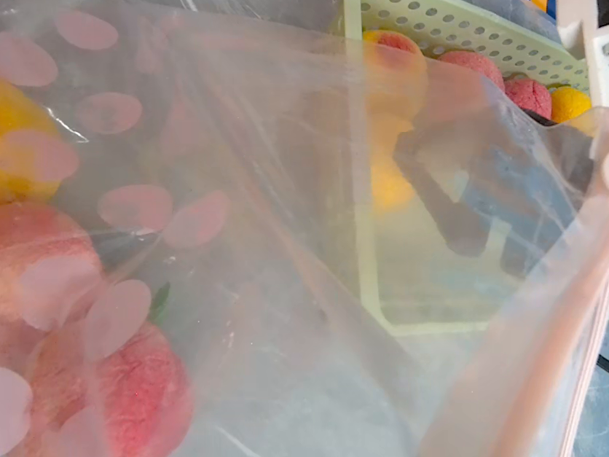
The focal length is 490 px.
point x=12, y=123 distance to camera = 25.3 centimeters
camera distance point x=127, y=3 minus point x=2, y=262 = 10.1 centimeters
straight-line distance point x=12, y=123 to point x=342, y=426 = 22.5 centimeters
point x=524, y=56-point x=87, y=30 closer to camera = Point x=87, y=30
